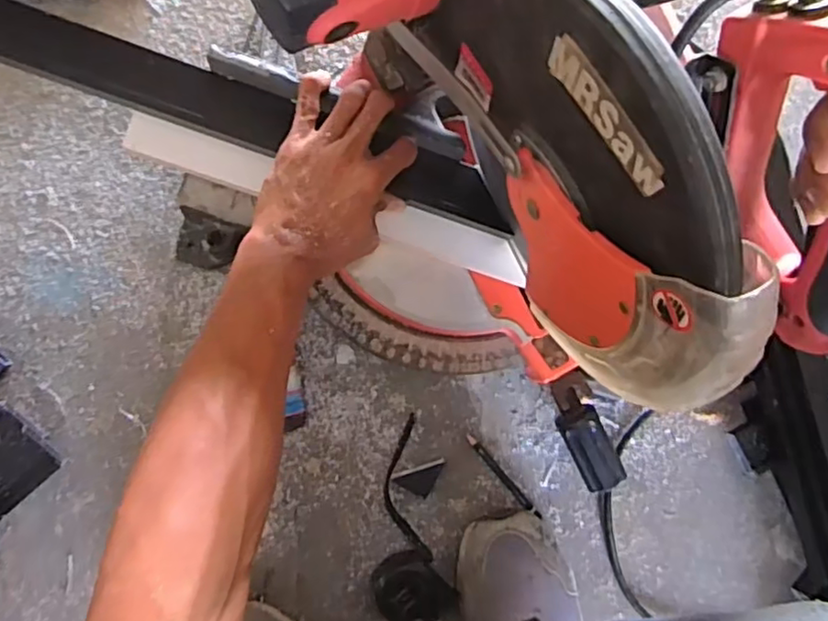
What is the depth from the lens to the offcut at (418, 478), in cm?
60.6
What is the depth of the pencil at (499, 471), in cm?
62.4
